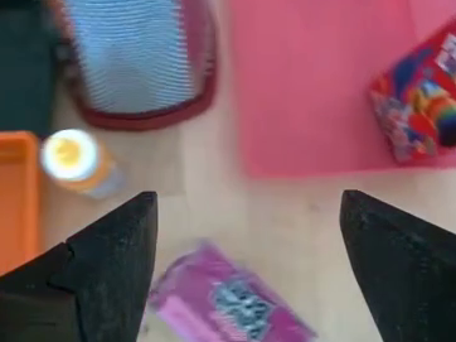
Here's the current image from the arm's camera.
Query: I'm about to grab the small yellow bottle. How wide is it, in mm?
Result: About 35 millimetres.
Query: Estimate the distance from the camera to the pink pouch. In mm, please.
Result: About 189 millimetres.
